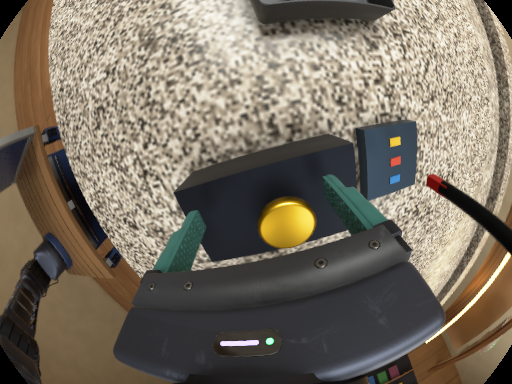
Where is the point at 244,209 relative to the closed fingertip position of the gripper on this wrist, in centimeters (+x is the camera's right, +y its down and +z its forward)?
(-1.5, 0.7, 2.2)

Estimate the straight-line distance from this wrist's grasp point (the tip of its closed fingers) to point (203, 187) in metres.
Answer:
0.057

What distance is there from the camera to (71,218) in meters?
0.363

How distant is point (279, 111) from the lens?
0.633 ft

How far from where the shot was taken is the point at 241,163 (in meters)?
0.184

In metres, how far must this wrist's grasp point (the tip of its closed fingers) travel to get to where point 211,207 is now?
0.053

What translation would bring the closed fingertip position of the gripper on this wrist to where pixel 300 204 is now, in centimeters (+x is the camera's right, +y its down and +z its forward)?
(3.1, 0.0, -1.3)

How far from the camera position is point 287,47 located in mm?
158

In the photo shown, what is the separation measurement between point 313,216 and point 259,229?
1.85 inches

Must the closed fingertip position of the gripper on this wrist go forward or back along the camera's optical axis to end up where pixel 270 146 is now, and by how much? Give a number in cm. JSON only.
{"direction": "forward", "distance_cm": 5.9}

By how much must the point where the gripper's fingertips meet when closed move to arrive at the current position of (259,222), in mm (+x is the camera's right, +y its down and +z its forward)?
(-1, 15, -5)

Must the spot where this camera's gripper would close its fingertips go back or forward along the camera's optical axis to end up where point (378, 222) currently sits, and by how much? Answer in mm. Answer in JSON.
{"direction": "back", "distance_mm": 77}

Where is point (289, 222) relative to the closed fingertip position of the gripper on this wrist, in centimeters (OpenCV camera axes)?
(2.4, 1.5, -0.6)

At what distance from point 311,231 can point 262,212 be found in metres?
0.047

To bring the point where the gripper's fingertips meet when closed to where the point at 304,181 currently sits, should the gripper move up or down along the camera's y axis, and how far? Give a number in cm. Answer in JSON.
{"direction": "up", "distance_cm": 2.0}

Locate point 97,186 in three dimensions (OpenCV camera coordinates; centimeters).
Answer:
(-28.3, -1.0, 23.3)

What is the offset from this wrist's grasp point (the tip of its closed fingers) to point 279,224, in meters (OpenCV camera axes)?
(0.015, 0.017, -0.005)

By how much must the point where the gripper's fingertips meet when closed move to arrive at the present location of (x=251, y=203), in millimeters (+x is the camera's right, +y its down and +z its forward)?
(-8, 1, 19)

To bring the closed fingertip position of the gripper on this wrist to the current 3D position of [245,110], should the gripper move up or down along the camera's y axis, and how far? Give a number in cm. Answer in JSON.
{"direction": "up", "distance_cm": 10.4}

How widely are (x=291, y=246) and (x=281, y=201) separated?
4.8cm
